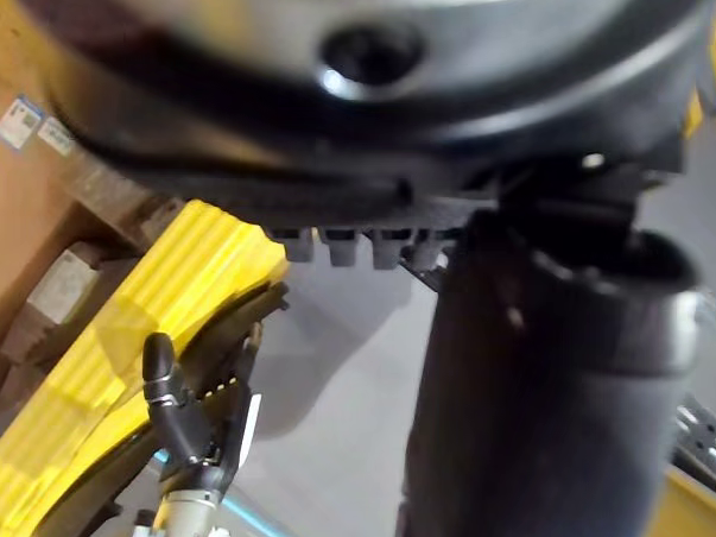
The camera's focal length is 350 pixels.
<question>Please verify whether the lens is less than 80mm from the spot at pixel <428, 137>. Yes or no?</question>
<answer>Yes</answer>
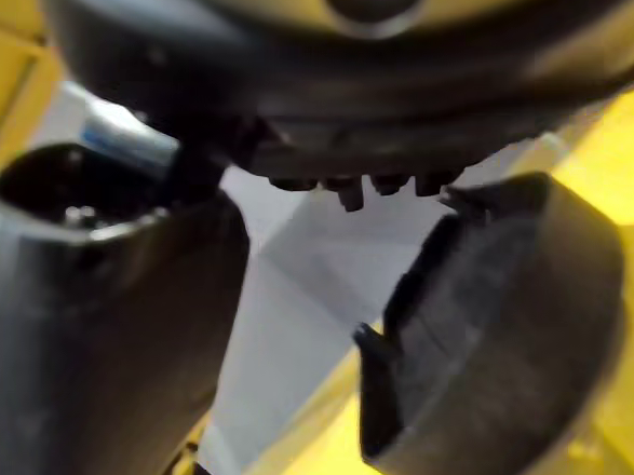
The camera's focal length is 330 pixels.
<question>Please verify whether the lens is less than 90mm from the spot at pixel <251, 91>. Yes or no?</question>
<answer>Yes</answer>
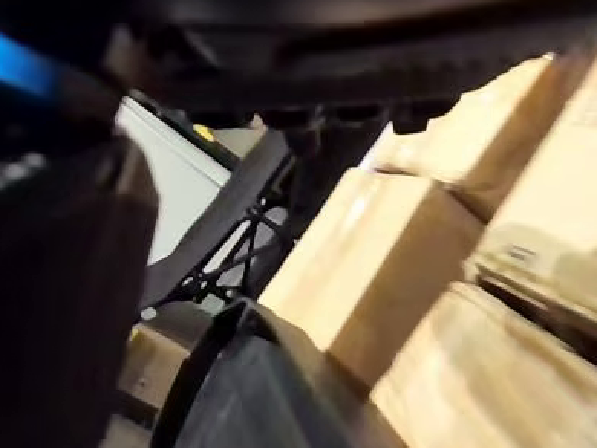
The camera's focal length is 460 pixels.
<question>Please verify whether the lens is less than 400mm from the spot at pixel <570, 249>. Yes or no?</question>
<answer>Yes</answer>
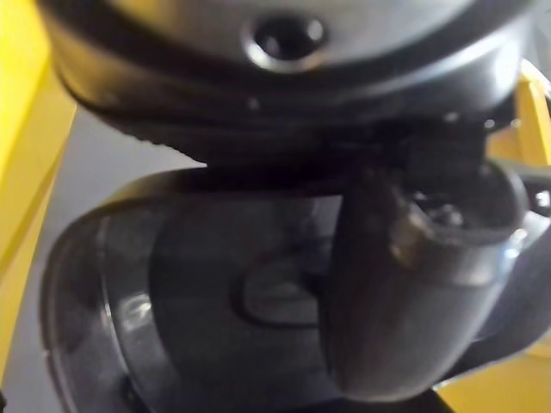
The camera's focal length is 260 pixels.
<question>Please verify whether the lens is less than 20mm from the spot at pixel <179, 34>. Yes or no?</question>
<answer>No</answer>
